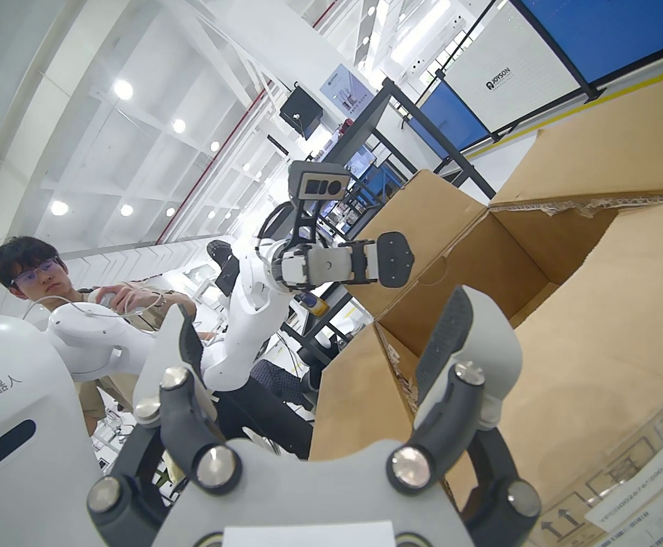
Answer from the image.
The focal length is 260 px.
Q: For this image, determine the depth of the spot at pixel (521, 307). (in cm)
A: 40.3 centimeters.
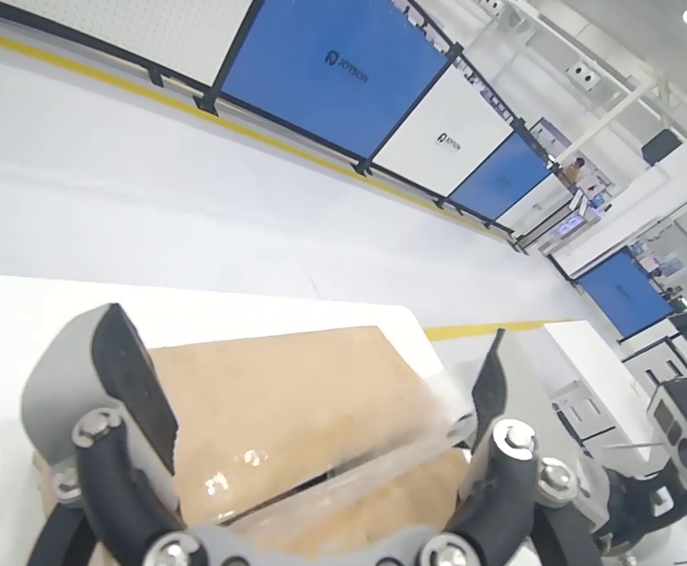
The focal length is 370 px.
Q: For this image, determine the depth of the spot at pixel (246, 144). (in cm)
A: 232.8 centimeters.
